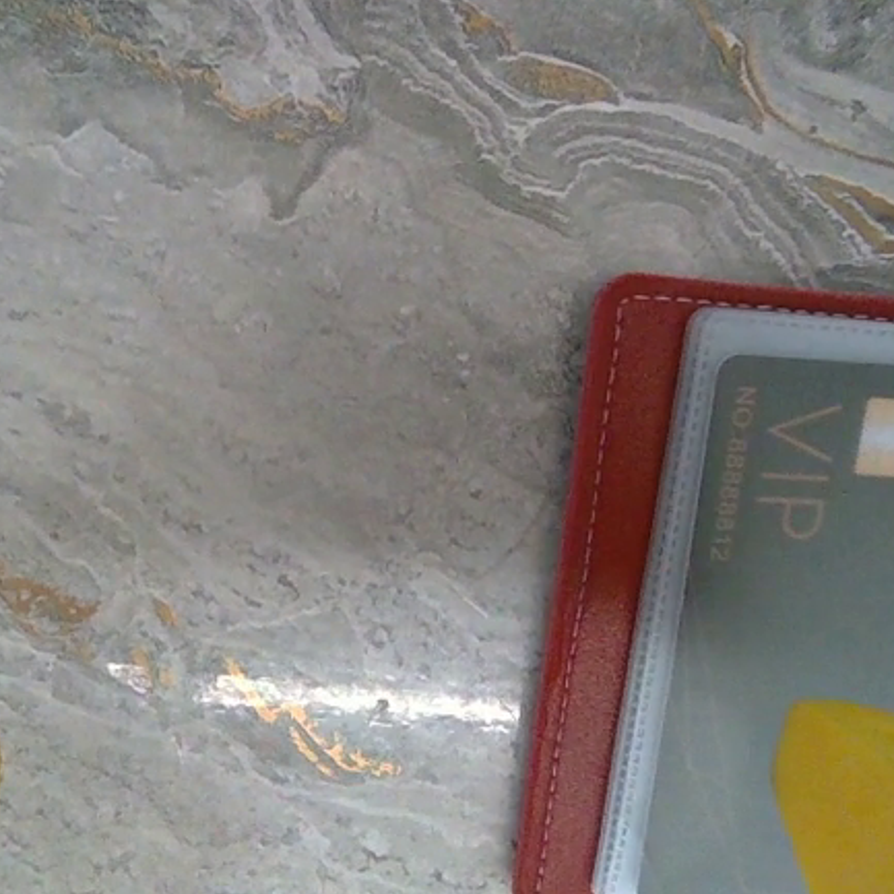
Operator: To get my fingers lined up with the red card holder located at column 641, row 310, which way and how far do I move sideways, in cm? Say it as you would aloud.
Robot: four centimetres to the right
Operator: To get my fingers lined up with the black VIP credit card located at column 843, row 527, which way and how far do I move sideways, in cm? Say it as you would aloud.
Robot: seven centimetres to the right
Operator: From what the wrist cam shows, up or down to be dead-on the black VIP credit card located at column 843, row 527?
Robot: up
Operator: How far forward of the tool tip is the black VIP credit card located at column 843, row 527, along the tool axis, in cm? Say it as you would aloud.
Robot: three centimetres
